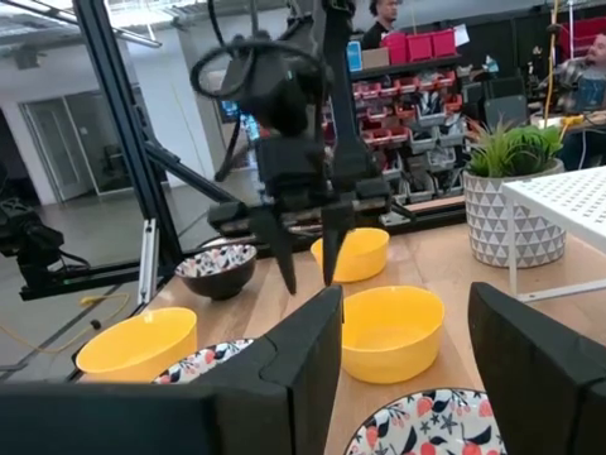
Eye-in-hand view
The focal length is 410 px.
- How far to the side of the end effector does the patterned bowl at pixel x=438, y=421 lie?
- right 3.8 centimetres
- Measure the gap from the fingertips to the yellow mini bowl at pixel x=395, y=314.
- about 34.5 centimetres
- What is the depth value of the patterned bowl at pixel x=438, y=421?
- about 26.7 centimetres
- Vertically, in the tool's frame, how far is it from the tool tip's line to the patterned bowl at pixel x=438, y=421?
- down 15.5 centimetres
